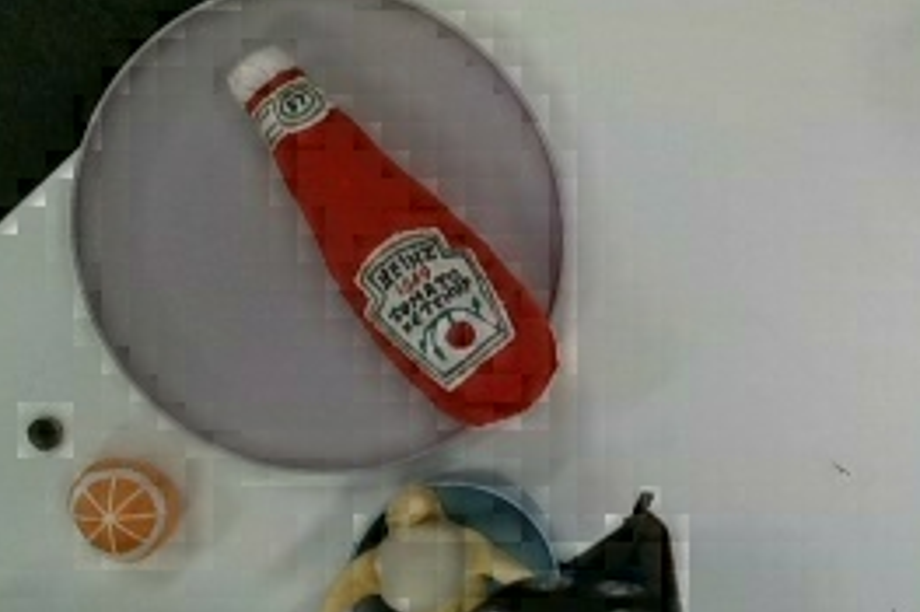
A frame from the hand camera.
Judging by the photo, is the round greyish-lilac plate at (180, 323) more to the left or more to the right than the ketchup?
left
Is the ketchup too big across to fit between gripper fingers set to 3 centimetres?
yes
